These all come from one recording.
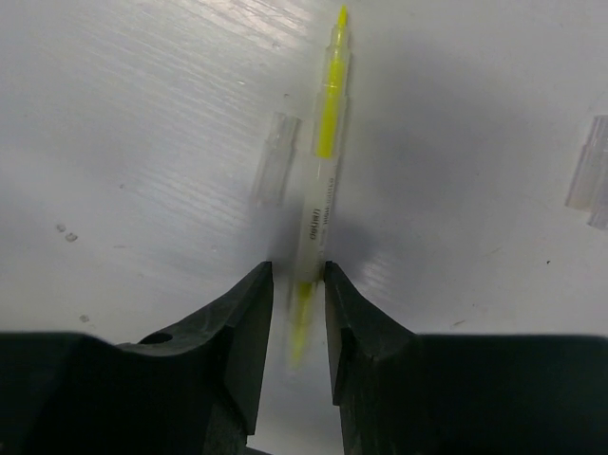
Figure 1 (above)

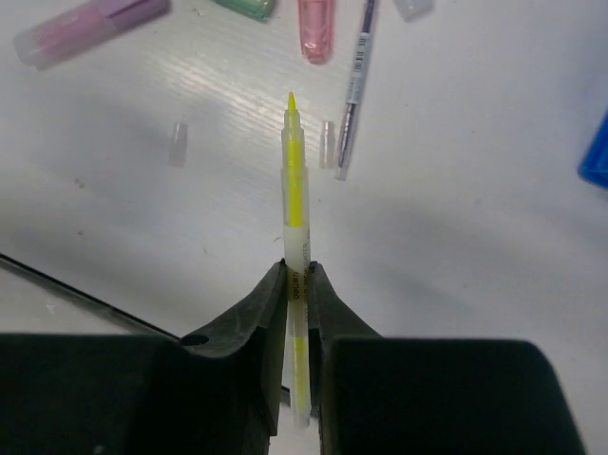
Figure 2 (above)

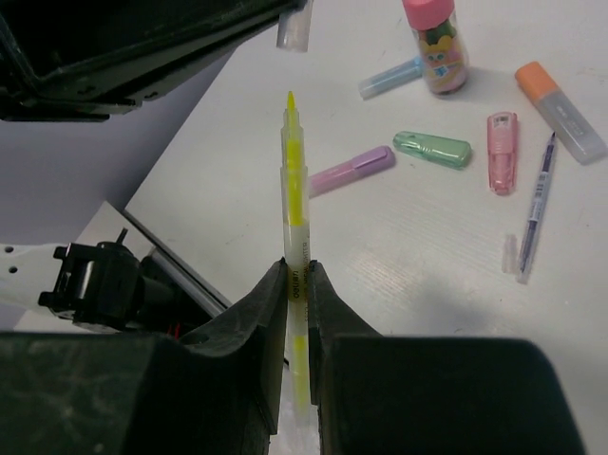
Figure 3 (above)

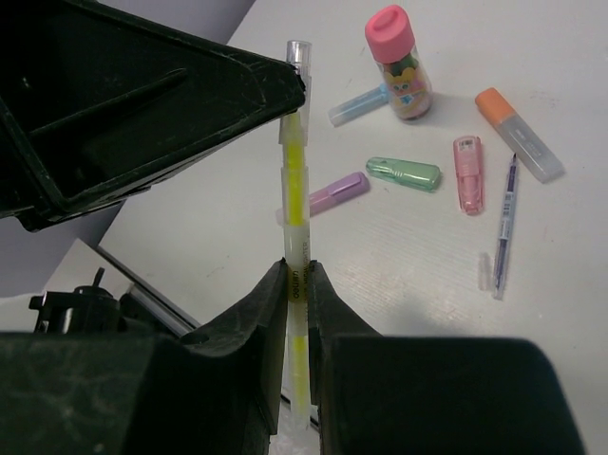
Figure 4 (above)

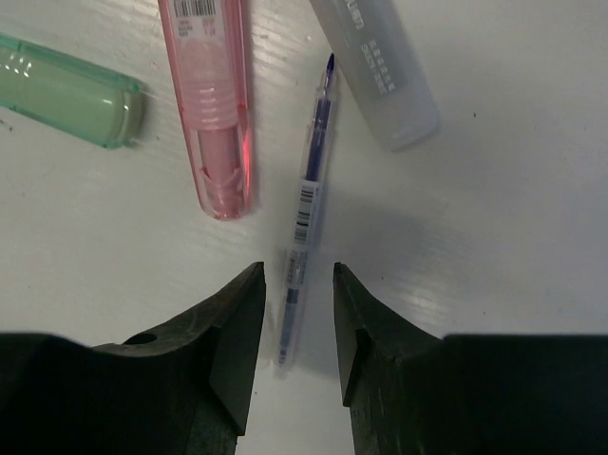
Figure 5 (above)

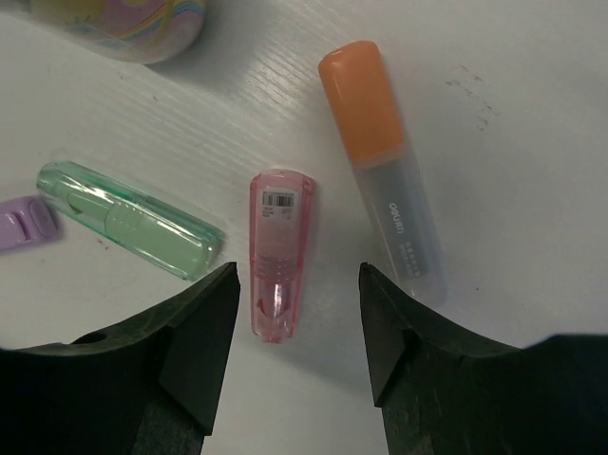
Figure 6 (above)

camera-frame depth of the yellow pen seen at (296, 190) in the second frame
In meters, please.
0.131
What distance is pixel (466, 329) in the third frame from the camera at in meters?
0.313
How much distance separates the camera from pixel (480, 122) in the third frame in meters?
0.383
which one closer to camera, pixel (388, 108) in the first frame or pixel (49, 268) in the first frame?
pixel (388, 108) in the first frame
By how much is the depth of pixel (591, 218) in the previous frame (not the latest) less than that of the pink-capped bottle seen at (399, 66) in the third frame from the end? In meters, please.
0.217
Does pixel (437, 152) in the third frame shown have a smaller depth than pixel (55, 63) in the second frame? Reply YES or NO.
NO
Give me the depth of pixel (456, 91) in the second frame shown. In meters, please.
0.262
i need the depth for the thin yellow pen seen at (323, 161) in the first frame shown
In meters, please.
0.133
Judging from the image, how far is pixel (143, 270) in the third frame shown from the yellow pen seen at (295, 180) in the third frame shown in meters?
0.474
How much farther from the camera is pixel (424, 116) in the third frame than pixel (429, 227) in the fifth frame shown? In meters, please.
0.263
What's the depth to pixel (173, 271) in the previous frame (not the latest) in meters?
0.167
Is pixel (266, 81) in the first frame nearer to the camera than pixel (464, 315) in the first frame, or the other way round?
pixel (266, 81) in the first frame
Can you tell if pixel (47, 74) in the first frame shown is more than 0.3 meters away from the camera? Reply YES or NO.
NO
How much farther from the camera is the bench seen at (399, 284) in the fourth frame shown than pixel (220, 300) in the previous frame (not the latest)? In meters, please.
0.265
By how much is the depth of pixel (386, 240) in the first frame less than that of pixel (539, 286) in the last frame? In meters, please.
0.032
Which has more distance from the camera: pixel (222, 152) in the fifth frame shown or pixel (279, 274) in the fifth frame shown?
pixel (279, 274) in the fifth frame shown
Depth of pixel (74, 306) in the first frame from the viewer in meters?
0.157
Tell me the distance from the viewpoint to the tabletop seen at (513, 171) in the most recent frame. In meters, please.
0.161
